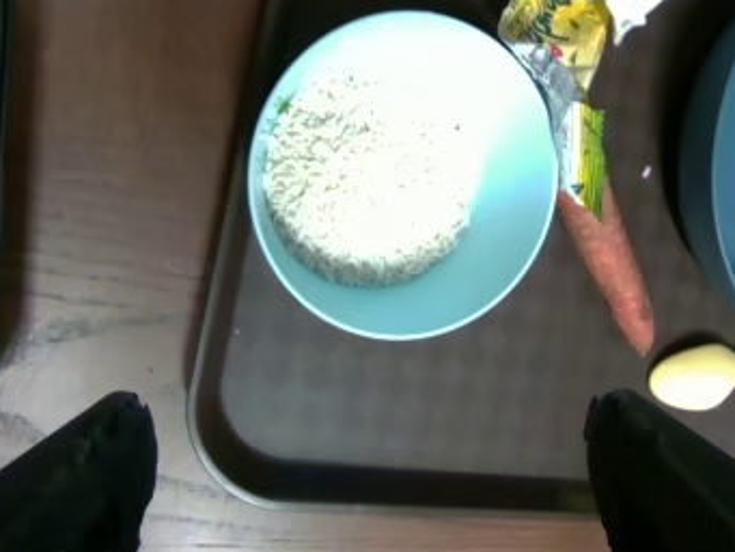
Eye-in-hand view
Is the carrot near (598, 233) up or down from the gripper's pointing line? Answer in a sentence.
To aim directly at the carrot near (598, 233), the end effector must shift, in its own frame, down.

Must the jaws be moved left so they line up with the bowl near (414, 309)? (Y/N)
N

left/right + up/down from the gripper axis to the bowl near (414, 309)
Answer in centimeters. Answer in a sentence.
To center the bowl near (414, 309) on the tool axis, the gripper moves 2.0 cm to the right and 9.3 cm down.

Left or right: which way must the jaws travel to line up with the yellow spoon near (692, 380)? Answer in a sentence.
The yellow spoon near (692, 380) is positioned to the gripper's right.

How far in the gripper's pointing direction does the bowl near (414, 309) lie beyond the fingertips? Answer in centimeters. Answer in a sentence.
Measured along the approach axis, the fingertips are short of the bowl near (414, 309) by 15.4 cm.

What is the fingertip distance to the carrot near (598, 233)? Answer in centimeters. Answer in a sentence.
Right now, the carrot near (598, 233) is 23.8 cm from the gripper tips.

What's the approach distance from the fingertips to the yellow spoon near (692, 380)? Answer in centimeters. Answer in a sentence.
The approach-axis offset between the TCP and the yellow spoon near (692, 380) is 20.0 cm.

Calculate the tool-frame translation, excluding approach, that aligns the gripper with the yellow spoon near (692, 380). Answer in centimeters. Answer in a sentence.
The in-plane displacement from the gripper axis to the yellow spoon near (692, 380) amounts to 16.5 cm to the right and 17.1 cm down.

